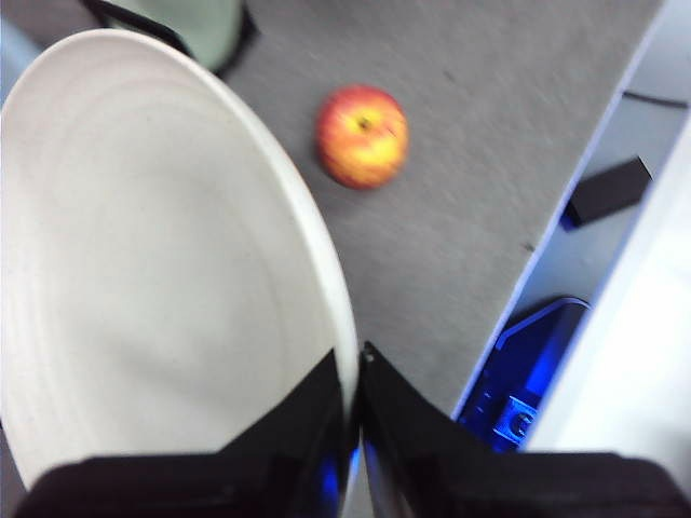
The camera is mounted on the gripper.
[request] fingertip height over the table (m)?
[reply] 0.241 metres
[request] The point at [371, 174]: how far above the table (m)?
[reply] 0.053 metres
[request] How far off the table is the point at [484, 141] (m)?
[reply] 0.000 metres
